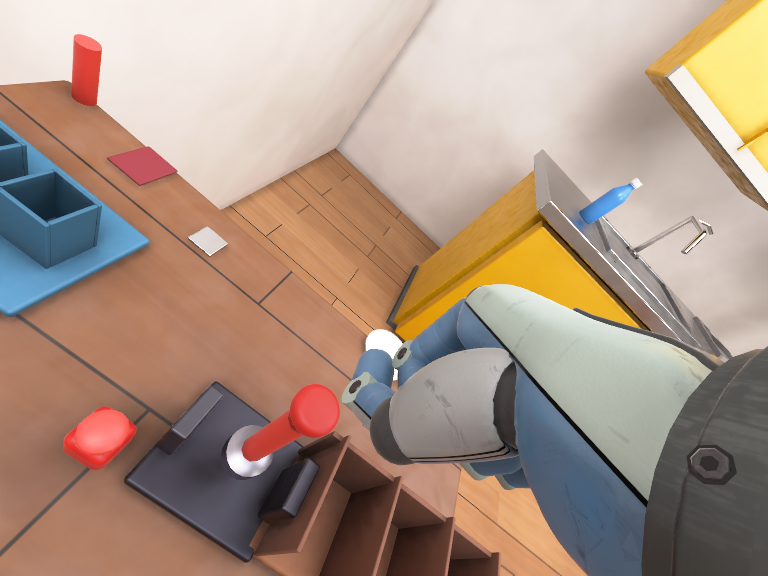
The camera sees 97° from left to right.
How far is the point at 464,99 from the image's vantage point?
1860 mm

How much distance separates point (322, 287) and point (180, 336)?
1.24m

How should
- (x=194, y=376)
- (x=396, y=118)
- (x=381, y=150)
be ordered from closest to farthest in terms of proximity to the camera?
1. (x=194, y=376)
2. (x=396, y=118)
3. (x=381, y=150)

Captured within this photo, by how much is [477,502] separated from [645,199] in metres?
1.76

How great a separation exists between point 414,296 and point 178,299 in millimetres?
1393

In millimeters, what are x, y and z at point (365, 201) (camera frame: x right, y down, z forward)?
(-115, -538, 2127)

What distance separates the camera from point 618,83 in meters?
1.62

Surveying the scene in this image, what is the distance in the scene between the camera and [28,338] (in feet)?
0.75

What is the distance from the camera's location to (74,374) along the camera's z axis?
0.23 metres

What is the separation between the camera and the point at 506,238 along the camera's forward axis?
1.24 metres

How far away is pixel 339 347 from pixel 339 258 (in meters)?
1.34

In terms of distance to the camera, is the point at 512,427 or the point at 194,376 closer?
the point at 512,427

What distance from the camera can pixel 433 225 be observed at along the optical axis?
2.33 metres

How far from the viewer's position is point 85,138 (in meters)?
0.33

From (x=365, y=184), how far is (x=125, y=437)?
2.18m

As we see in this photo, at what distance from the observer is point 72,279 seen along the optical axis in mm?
254

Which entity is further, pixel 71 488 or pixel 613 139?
pixel 613 139

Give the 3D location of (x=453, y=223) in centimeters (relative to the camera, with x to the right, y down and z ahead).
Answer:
(46.2, -42.9, 227.3)

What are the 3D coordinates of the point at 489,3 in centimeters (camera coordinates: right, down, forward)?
(49.7, -134.0, 161.1)

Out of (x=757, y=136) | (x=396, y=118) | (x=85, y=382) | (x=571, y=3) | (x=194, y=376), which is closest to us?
(x=85, y=382)

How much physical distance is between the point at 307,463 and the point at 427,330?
0.565ft

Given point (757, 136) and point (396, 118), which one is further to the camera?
point (396, 118)

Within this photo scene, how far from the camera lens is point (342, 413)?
1.118 feet
